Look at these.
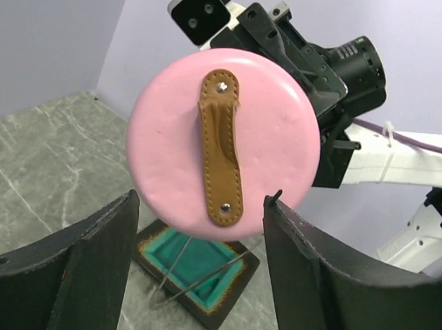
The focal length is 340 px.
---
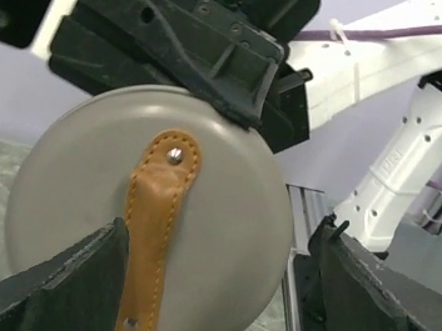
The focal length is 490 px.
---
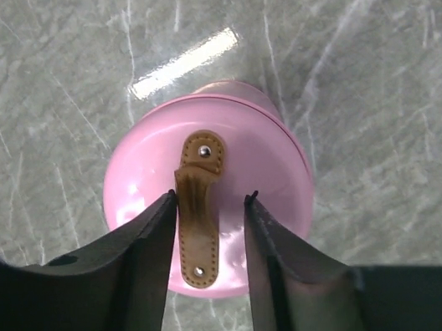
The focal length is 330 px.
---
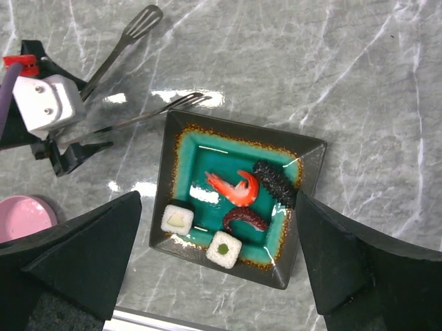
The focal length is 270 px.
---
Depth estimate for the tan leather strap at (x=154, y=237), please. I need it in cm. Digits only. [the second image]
16.4
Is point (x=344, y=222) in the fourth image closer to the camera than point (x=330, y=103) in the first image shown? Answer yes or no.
Yes
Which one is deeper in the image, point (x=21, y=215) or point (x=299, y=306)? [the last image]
point (x=21, y=215)
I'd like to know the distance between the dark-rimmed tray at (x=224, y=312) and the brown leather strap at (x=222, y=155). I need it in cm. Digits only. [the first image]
47.8
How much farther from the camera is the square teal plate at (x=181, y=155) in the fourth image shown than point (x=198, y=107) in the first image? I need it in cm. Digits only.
20.9
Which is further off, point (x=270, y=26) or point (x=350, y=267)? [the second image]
point (x=270, y=26)
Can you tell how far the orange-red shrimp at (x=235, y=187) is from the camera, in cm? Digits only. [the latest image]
36.1
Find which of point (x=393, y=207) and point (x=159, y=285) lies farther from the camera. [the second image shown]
point (x=393, y=207)
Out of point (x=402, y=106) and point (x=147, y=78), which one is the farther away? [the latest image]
point (x=147, y=78)
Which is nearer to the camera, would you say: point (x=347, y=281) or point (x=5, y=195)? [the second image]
point (x=347, y=281)
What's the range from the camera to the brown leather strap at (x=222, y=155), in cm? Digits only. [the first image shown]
17.0
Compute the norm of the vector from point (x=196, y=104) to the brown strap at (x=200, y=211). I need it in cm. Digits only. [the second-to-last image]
4.9
